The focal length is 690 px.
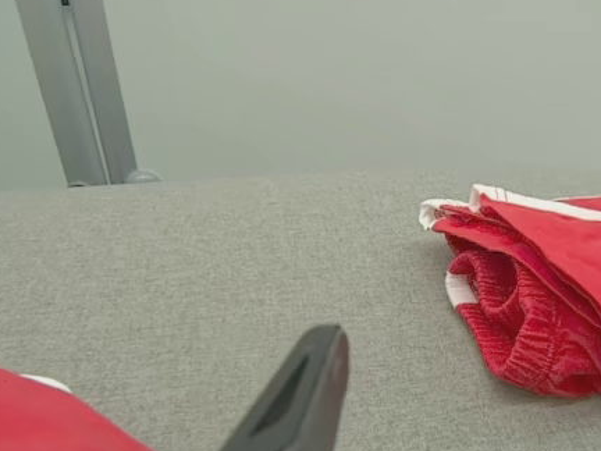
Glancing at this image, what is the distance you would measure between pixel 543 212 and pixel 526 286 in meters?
0.057

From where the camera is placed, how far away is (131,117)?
2.476 ft

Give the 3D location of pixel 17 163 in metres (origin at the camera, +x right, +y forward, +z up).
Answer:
(-0.275, 0.761, 0.059)

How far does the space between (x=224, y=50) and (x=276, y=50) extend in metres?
0.050

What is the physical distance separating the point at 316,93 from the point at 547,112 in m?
0.267

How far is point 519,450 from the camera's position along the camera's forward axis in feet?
0.783

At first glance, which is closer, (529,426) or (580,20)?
(529,426)

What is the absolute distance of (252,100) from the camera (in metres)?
0.749

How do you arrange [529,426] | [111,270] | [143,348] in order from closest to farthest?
[529,426], [143,348], [111,270]

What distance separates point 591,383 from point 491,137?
22.13 inches

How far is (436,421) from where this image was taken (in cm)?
25.5

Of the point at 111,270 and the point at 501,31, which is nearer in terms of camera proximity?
the point at 111,270

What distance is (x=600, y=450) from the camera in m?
0.236

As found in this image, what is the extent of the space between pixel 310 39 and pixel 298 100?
0.065 m

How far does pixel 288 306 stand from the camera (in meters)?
0.325

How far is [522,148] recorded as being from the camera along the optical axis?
0.788 m

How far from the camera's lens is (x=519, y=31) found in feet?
2.386

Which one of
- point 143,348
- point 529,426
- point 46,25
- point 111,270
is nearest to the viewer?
point 529,426

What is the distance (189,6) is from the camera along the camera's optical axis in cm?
70.3

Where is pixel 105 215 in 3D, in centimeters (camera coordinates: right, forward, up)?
(-10.7, 41.9, 0.5)

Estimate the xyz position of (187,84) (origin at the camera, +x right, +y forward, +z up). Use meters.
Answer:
(-0.109, 0.741, 0.140)

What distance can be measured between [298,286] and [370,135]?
1.514ft

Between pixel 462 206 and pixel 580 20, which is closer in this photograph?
pixel 462 206
